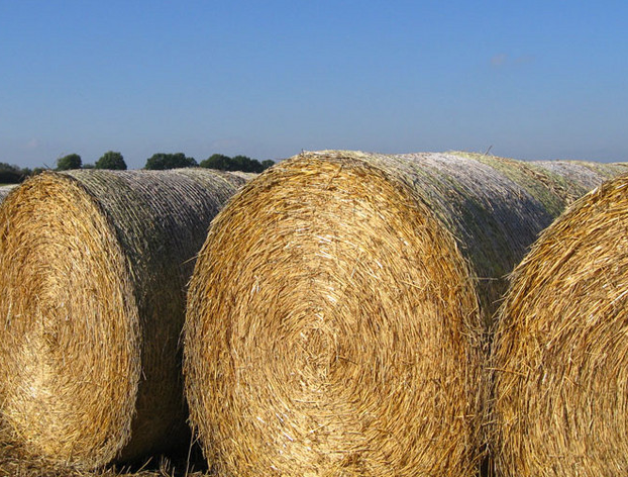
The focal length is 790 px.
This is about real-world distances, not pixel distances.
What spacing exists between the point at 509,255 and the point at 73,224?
9.63 ft

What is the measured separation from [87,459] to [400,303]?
2.64 metres

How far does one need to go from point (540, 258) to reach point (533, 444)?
2.83 feet

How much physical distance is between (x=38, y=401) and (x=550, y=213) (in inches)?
150

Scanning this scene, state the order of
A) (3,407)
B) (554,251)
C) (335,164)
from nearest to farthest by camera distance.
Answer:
(554,251) < (335,164) < (3,407)

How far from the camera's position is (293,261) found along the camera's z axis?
455 centimetres

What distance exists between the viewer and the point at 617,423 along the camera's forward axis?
3493 mm

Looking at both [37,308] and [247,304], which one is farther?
[37,308]

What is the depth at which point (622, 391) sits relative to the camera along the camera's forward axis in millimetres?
3475

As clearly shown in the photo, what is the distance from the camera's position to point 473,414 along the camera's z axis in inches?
153

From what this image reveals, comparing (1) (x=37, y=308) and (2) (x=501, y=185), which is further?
(1) (x=37, y=308)

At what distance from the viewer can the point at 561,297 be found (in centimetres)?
361

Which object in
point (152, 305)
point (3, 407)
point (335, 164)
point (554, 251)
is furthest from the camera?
point (3, 407)

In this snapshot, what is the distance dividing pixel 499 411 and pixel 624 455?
22.5 inches

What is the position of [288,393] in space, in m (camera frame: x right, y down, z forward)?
(-0.15, 0.89, 4.58)

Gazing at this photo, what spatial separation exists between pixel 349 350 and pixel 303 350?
0.31 meters

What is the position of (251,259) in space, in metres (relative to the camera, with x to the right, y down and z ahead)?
(-0.37, 0.12, 4.71)

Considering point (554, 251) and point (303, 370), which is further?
point (303, 370)

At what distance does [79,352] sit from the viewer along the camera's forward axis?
5.45m

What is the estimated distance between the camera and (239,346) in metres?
4.79

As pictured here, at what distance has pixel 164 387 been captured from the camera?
17.2ft

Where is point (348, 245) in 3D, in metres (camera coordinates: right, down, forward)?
(0.19, 0.03, 4.28)

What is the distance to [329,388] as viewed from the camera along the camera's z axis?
14.4 feet
